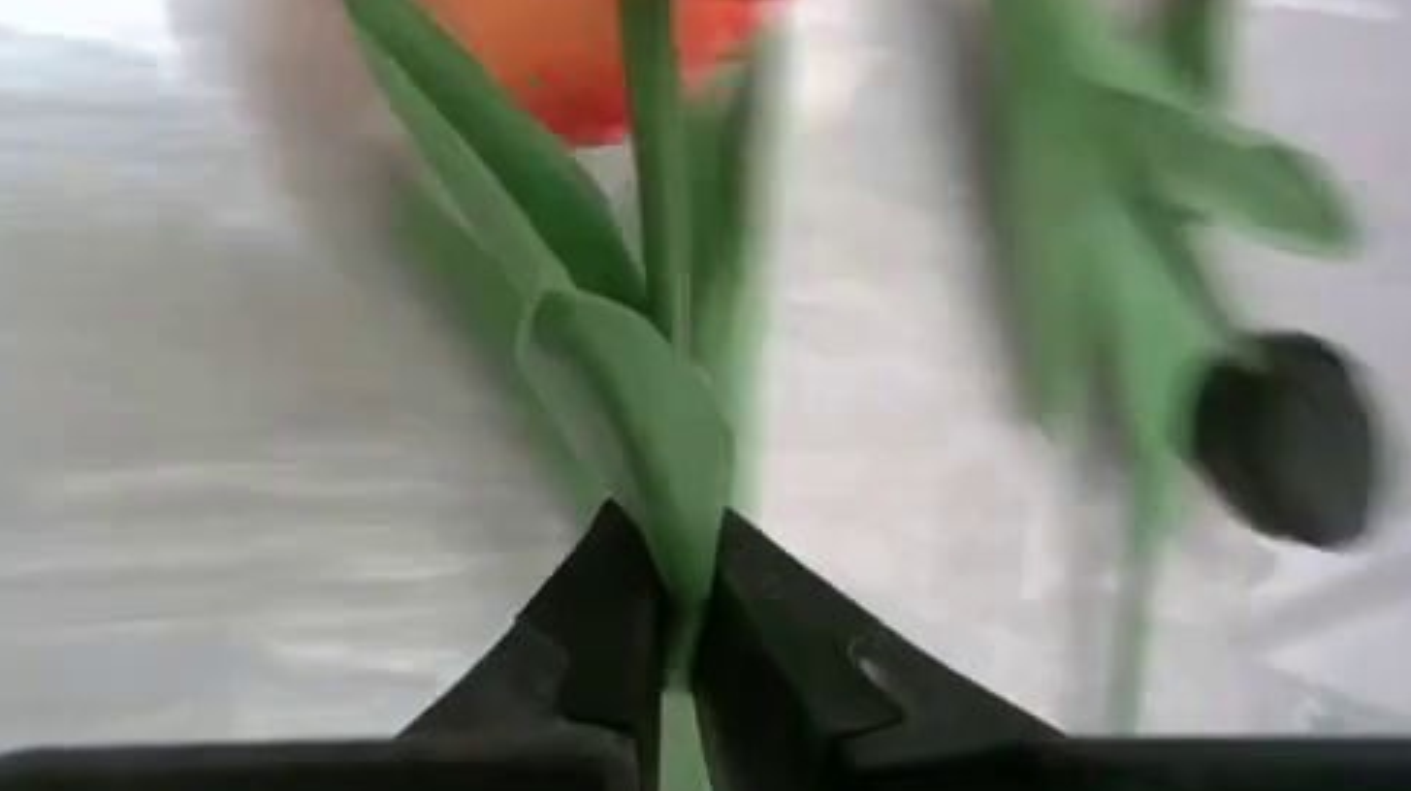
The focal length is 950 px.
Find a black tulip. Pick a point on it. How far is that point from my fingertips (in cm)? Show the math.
Where the fingertips would meet: at (672, 551), depth ~ 11.0 cm
Black tulip: at (1290, 440), depth ~ 17.4 cm
Ahead = object depth - fingertip depth = 17.4 - 11.0 = 6.4 cm
Right of the fingertips ~ 12.1 cm
Down from the fingertips ~ -0.9 cm
Distance = sqrt(ahead**2 + right**2 + down**2) = sqrt(6.4**2 + 12.1**2 + (-0.9)**2) = 13.7 cm
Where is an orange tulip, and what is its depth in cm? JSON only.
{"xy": [533, 27], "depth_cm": 10.6}
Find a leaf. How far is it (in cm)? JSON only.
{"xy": [548, 184], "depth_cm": 10.7}
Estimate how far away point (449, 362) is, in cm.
11.7
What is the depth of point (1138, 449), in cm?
19.2
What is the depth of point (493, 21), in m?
0.107
